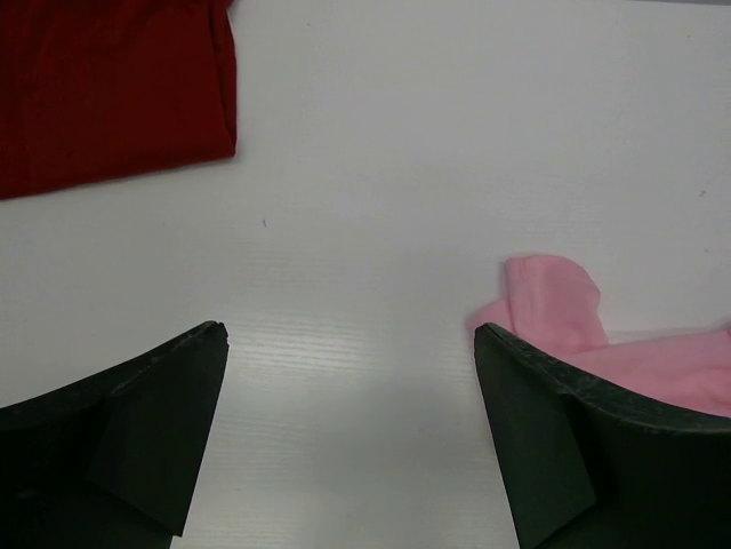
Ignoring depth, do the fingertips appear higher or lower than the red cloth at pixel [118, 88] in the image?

lower

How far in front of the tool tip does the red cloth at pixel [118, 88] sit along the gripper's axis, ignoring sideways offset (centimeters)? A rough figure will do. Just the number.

27

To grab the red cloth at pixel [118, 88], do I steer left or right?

left

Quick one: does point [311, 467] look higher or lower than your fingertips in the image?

lower

